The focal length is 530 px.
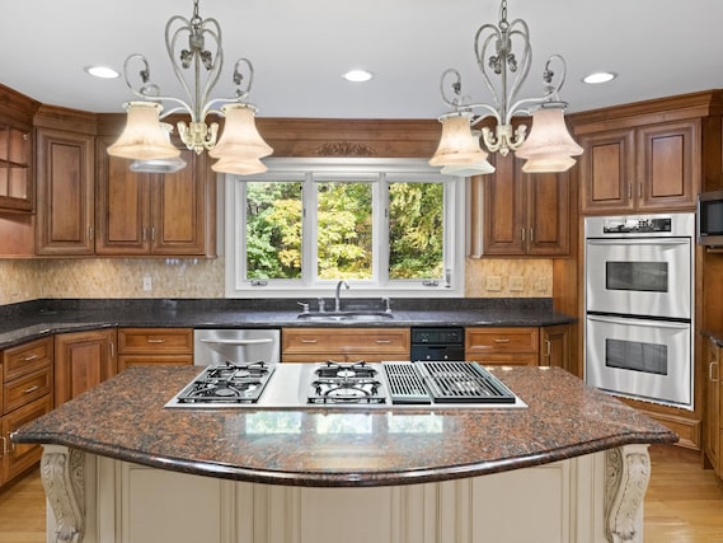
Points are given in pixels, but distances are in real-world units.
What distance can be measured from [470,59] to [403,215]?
169 cm

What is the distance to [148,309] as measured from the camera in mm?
4133

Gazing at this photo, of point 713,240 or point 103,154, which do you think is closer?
point 713,240

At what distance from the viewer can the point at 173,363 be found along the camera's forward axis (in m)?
3.58

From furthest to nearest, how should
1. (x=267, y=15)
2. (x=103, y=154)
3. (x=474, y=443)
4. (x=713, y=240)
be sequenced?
(x=103, y=154) > (x=713, y=240) > (x=267, y=15) > (x=474, y=443)

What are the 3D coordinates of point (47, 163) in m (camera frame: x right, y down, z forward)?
(-2.19, -0.75, 3.62)

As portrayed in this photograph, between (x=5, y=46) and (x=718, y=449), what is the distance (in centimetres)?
443

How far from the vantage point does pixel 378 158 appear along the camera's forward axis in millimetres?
4020

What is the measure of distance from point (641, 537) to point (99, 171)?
3.85 m

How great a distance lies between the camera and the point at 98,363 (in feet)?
11.4

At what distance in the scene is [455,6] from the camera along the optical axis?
223 centimetres

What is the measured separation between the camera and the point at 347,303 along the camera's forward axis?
167 inches

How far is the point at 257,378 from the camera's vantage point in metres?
2.04

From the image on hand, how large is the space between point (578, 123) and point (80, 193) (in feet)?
11.9

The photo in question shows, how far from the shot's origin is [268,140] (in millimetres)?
3919

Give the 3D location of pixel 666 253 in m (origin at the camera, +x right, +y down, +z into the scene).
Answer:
(1.99, -0.12, 3.49)

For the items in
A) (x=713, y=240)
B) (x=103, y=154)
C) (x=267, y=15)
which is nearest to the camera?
(x=267, y=15)

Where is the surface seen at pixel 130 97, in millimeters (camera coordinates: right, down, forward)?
(-1502, -1130, 3378)

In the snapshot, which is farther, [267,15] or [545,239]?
[545,239]

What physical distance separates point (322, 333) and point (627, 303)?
2.09 m

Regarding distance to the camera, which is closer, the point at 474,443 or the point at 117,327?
the point at 474,443

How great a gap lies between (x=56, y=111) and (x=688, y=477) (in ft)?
15.7

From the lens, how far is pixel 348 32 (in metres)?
2.45
